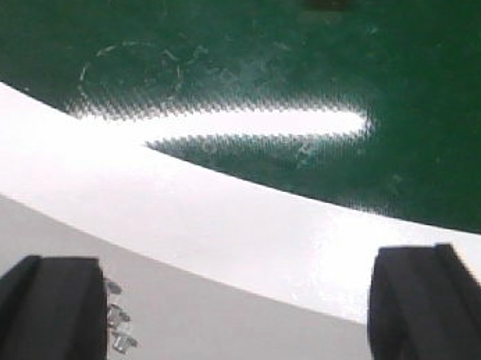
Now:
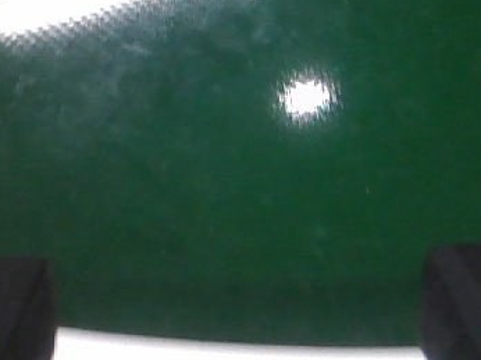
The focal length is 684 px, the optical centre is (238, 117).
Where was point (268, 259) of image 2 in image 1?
[356, 188]
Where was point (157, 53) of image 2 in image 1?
[296, 51]
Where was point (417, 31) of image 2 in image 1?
out of view
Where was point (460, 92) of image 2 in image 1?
out of view
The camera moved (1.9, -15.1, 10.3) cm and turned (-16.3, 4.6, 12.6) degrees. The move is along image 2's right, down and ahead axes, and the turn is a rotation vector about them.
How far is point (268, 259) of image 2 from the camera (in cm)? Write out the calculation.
Match in image 1: (356, 188)
Lens distortion: small
Without the rotation = (356, 188) rotated by (16.3, -4.6, -12.6) degrees = (293, -28)
Parallax in y = -28 - 259 = -287 px
Pixels from centre = -28 - 117 = -145 px
Depth = (focal length * move down - pixels from centre * move ahead) / parallax = (684 * (-15.1) - (-145) * 10.3) / (-287) = (-10328.4 - (-1493.5)) / (-287) = -8834.9 / (-287) = 30.8 cm
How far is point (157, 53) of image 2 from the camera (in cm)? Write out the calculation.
Match in image 1: (296, 51)
Lens distortion: small
Without the rotation = (296, 51) rotated by (16.3, -4.6, -12.6) degrees = (204, -161)
Parallax in y = -161 - 53 = -214 px
Pixels from centre = -161 - 117 = -278 px
Depth = (focal length * move down - pixels from centre * move ahead) / parallax = (684 * (-15.1) - (-278) * 10.3) / (-214) = (-10328.4 - (-2863.4)) / (-214) = -7465 / (-214) = 34.9 cm
